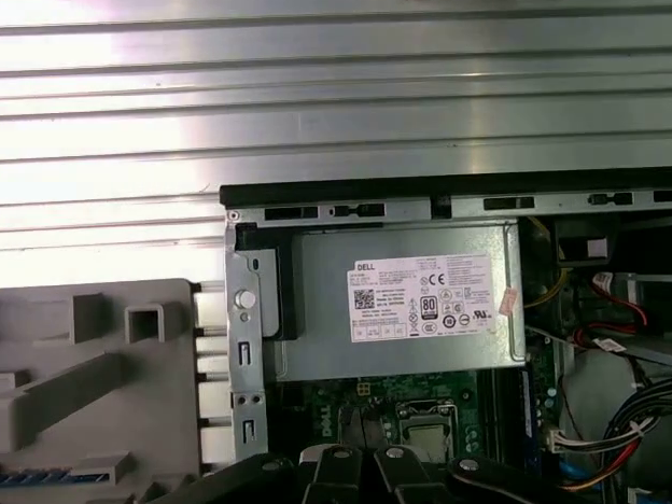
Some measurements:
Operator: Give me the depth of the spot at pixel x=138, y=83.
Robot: 15.0 in.
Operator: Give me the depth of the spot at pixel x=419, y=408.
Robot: 14.2 in.
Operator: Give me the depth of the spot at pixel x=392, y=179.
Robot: 8.4 in.
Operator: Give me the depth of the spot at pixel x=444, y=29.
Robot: 15.5 in.
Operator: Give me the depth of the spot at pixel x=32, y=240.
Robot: 14.6 in.
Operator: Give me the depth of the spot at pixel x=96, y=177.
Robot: 14.8 in.
